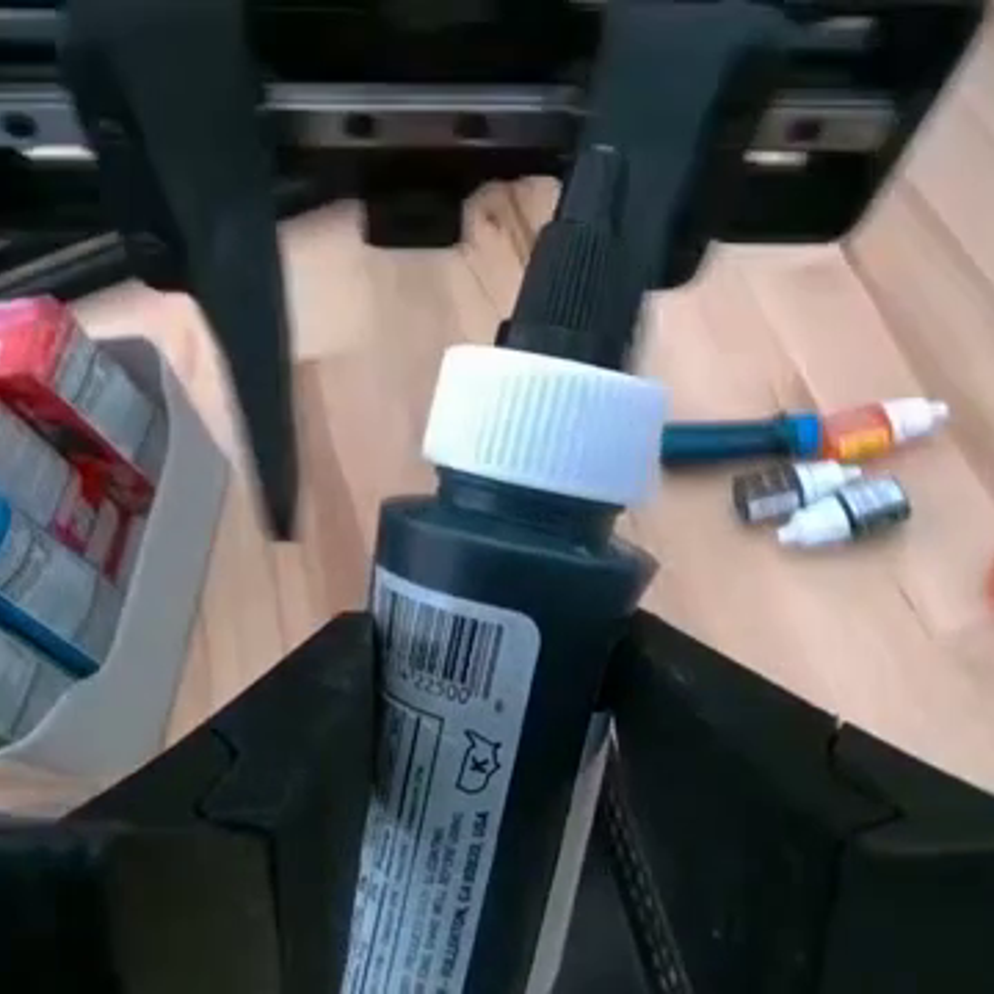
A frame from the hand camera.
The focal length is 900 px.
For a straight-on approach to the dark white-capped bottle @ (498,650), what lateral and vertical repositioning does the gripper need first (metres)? Needs 0.002 meters left and 0.010 meters up to point at the dark white-capped bottle @ (498,650).
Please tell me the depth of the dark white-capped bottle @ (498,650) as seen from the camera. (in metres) It's about 0.091 meters away.
